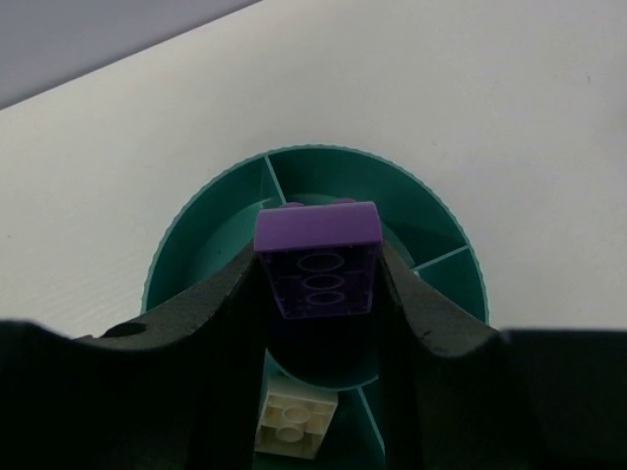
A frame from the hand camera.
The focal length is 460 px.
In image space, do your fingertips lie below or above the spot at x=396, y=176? below
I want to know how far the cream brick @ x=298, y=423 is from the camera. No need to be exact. 8 inches
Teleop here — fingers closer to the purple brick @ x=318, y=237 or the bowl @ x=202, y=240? the purple brick
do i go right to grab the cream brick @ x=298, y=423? no
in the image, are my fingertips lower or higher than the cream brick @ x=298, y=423 higher
